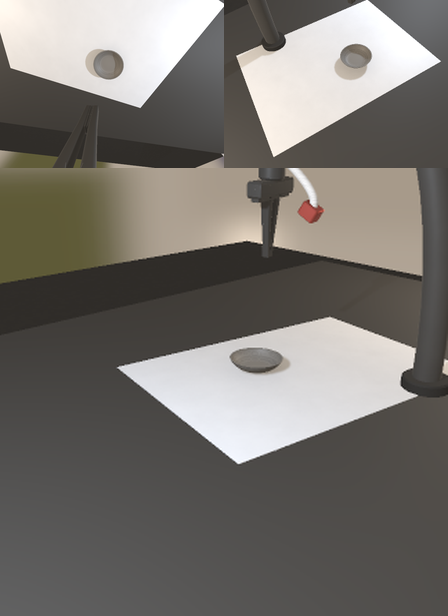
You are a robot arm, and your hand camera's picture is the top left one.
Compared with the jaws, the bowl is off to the right.
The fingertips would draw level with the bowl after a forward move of 22.0 cm.
